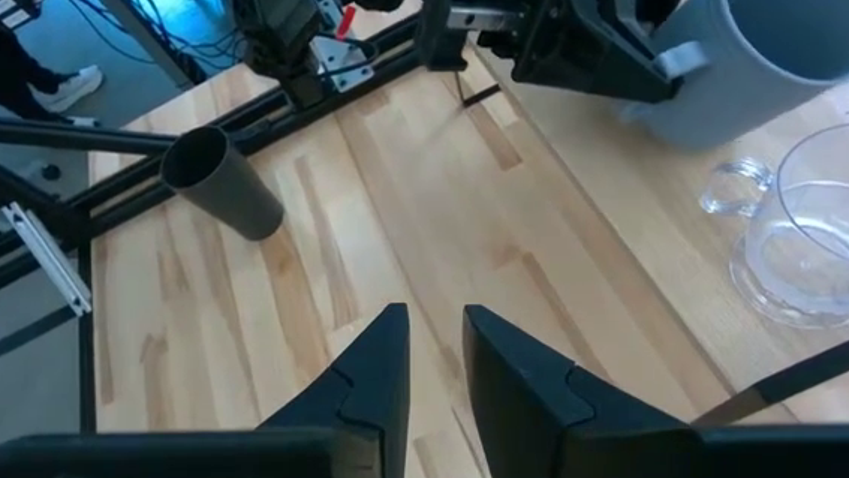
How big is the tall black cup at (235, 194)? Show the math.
Actual span: about 13.8 cm
Edges: (177, 142), (274, 229)
Span in pixels = sqrt((274 - 177)^2 + (229 - 142)^2) = 130 px
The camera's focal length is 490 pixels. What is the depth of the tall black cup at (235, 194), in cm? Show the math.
Depth = focal length * actual span / span in pixels = 490 * 13.8 / 130 = 52.0 cm
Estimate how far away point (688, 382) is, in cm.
39.0
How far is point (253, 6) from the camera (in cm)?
47.6
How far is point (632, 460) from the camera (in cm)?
4.7
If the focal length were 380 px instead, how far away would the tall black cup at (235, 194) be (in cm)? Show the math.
Depth = focal length * actual span / span in pixels = 380 * 13.8 / 130 = 40.3 cm
